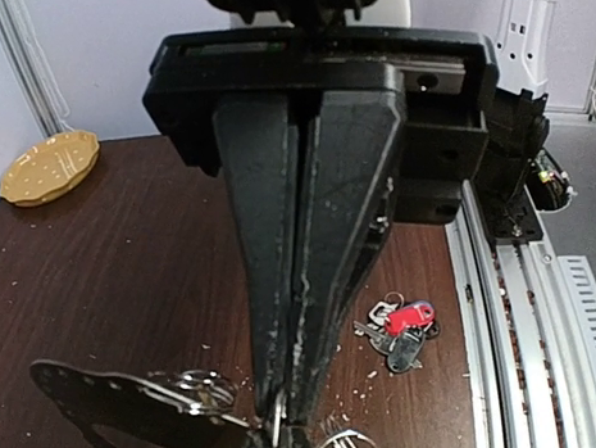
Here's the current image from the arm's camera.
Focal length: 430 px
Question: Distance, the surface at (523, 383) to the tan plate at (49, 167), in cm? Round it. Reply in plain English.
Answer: Going straight from the surface at (523, 383) to the tan plate at (49, 167) covers 74 centimetres.

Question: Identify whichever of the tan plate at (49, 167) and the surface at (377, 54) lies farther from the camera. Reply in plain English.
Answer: Comparing the surface at (377, 54) and the tan plate at (49, 167), the more distant object is the tan plate at (49, 167).

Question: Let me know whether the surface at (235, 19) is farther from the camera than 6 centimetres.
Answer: Yes

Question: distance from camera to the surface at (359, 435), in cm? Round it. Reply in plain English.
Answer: The surface at (359, 435) has a depth from the camera of 32 centimetres.

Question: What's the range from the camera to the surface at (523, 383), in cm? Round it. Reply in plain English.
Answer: Looking through the camera, the surface at (523, 383) is about 34 centimetres away.

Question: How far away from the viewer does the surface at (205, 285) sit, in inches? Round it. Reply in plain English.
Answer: The surface at (205, 285) appears at a camera distance of 18 inches.

